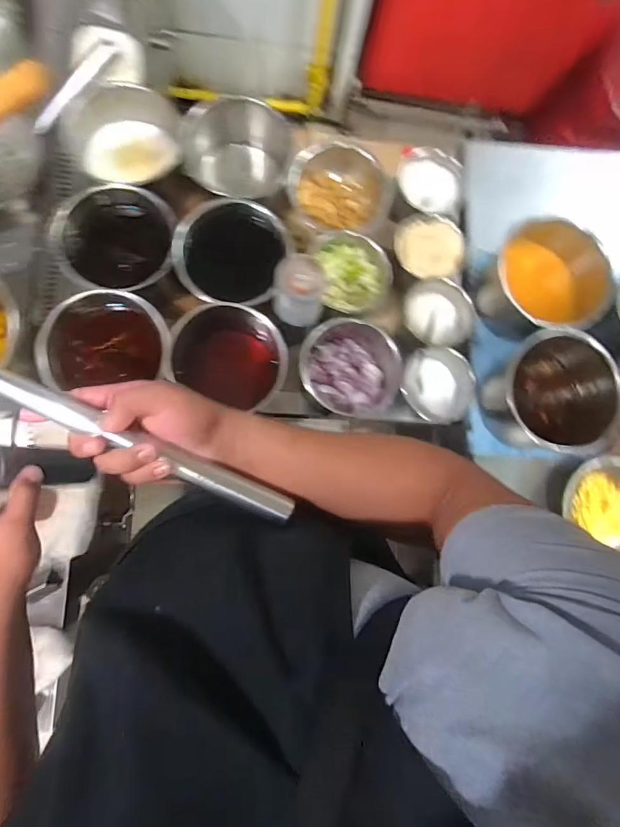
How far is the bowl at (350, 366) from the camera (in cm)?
73.2
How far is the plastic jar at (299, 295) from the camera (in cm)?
62.5
